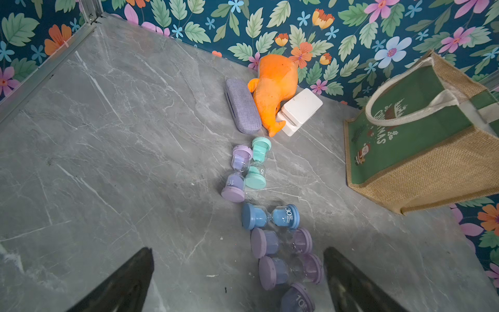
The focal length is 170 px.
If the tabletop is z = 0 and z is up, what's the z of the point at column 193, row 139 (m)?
0.000
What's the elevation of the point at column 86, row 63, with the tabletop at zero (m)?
0.000
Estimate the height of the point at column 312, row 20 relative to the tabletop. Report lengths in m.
0.159
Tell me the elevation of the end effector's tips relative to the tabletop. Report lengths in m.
0.216
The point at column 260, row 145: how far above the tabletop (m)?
0.025
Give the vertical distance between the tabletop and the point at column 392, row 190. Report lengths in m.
0.064
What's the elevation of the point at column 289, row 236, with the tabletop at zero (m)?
0.017
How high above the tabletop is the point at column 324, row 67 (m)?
0.069
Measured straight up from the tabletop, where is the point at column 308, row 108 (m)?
0.054
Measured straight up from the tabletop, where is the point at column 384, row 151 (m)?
0.105
